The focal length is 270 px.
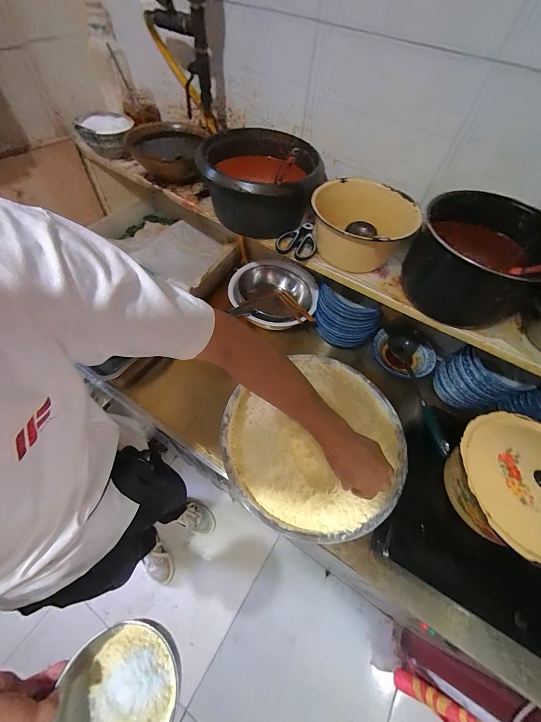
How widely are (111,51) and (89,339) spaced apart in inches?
37.20

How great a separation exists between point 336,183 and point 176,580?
145.5 centimetres

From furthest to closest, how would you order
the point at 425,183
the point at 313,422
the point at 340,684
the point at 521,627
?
1. the point at 340,684
2. the point at 425,183
3. the point at 521,627
4. the point at 313,422

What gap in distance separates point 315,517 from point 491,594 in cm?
33.6

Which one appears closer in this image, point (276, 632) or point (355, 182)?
point (355, 182)

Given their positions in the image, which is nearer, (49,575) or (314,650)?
(49,575)

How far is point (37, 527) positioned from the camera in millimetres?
329

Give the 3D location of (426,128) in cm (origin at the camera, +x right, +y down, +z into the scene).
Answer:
(29.6, -44.1, 51.8)

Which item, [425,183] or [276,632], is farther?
[276,632]

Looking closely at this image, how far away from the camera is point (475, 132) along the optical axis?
495 mm

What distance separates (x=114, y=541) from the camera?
1.667 feet

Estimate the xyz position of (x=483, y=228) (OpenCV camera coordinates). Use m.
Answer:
(0.404, -0.252, 0.517)

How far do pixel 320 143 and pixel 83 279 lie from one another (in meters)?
0.63

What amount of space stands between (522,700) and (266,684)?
2.691 ft

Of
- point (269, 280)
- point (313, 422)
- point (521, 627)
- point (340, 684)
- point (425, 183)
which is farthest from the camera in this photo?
point (340, 684)

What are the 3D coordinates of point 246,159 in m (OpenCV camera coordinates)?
(-0.057, -0.478, 0.648)

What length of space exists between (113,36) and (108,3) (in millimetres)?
72

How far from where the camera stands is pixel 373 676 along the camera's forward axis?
103.3 centimetres

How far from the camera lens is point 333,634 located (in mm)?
1098

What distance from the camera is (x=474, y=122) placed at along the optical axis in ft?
1.58

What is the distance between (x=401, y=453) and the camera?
1.795 feet

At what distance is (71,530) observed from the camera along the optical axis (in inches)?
14.65

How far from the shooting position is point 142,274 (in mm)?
286
